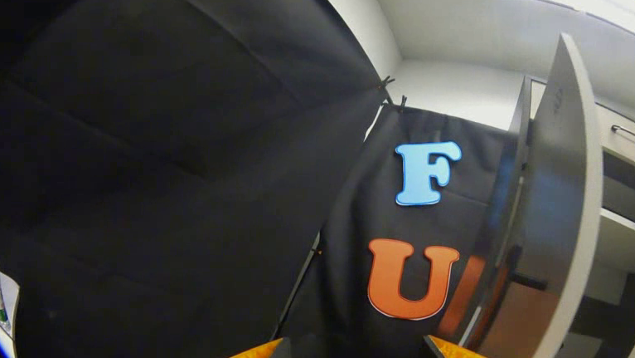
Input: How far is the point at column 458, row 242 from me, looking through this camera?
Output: Roughly 32.4 inches.
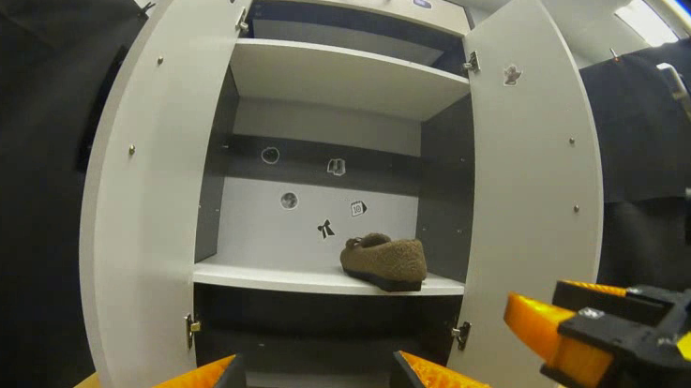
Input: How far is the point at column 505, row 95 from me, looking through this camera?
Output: Roughly 19.5 inches.
